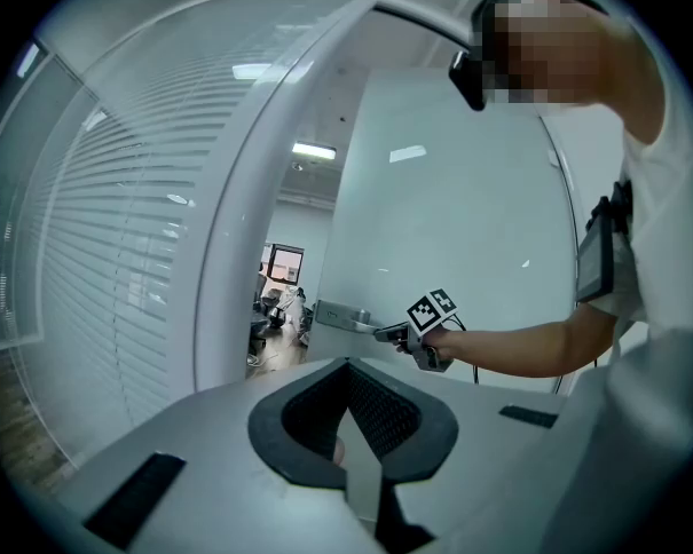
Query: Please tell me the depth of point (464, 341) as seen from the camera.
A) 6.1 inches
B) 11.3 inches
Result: B
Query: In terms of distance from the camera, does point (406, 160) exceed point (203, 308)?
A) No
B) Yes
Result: B
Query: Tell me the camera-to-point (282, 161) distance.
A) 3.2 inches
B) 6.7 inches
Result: B
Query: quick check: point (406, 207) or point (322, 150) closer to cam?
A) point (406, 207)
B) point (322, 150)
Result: A
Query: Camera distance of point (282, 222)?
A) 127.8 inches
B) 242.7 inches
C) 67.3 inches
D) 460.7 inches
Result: A
